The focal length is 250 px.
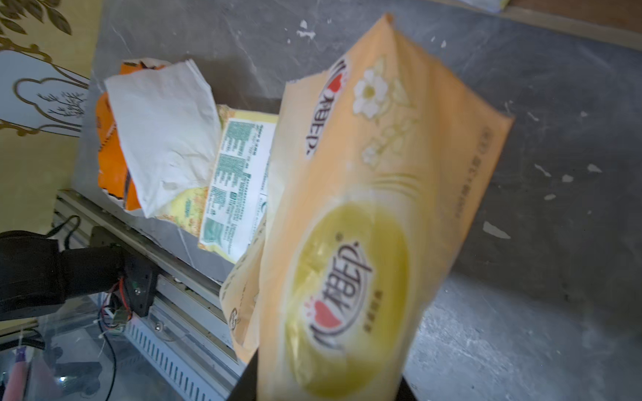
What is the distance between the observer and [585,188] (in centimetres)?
15.2

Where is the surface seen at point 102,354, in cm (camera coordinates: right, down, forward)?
(-35.3, 23.0, 40.2)

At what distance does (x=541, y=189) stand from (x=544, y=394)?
0.388 feet

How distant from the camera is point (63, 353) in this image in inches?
18.49

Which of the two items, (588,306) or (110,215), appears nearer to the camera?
(588,306)

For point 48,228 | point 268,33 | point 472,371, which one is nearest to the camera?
point 472,371

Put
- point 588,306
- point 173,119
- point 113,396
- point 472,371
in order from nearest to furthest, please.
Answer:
point 588,306
point 472,371
point 173,119
point 113,396

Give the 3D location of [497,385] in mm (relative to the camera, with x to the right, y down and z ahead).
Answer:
(116, 114, 169)

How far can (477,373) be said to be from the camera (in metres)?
0.17

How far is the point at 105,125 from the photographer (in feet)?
0.87

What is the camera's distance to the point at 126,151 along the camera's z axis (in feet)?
0.76

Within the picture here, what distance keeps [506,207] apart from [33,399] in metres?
0.90

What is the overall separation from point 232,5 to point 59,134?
1.583 ft

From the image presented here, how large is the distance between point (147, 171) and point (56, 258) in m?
0.19

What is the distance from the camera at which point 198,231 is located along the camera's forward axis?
9.30 inches

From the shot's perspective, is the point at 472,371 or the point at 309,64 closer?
the point at 472,371

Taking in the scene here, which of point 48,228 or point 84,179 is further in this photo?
point 48,228

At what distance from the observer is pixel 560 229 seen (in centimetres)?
15.7

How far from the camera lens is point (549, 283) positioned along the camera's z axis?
0.16 meters

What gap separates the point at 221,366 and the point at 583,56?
15.44 inches

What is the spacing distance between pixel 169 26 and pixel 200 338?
41.8 centimetres

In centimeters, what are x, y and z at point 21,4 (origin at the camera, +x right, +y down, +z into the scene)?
(-52.7, -32.1, 42.3)

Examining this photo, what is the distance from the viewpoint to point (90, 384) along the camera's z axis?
16.30 inches
